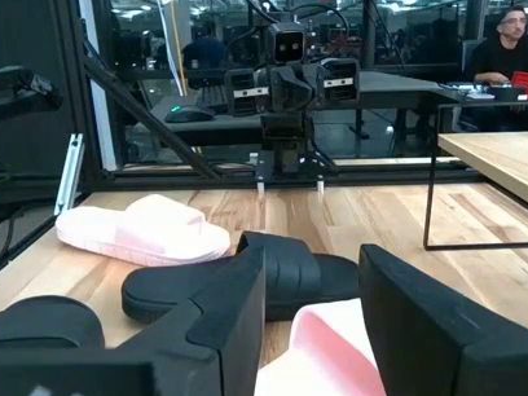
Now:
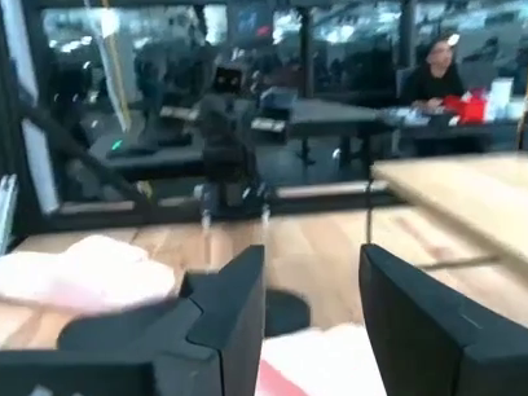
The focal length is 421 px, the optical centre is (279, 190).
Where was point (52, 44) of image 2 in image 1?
[114, 11]
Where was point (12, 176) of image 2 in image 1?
[79, 135]
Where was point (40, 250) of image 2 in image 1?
[103, 206]
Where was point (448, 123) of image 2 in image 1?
[517, 98]
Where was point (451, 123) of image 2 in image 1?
[520, 98]
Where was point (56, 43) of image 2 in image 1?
[117, 10]
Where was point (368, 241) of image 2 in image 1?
[426, 216]
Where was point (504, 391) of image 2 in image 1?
on the gripper
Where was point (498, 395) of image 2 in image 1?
on the gripper
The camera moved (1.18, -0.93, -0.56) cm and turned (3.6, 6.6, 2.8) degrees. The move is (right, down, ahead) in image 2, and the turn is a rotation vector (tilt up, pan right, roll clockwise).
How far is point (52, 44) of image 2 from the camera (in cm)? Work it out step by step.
In image 1: (114, 11)
Lens distortion: small
With the camera's turn undone = (114, 11) rotated by (-3.6, -6.6, -2.8) degrees = (52, 42)
Disparity in y = 42 − 44 = -2 px, too small to triangulate
Depth ≈ 327.4 cm
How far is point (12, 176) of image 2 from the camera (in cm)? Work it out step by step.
In image 1: (79, 135)
Lens distortion: small
With the camera's turn undone = (79, 135) rotated by (-3.6, -6.6, -2.8) degrees = (15, 171)
Disparity in y = 171 − 176 = -5 px, too small to triangulate
Depth ≈ 69.4 cm
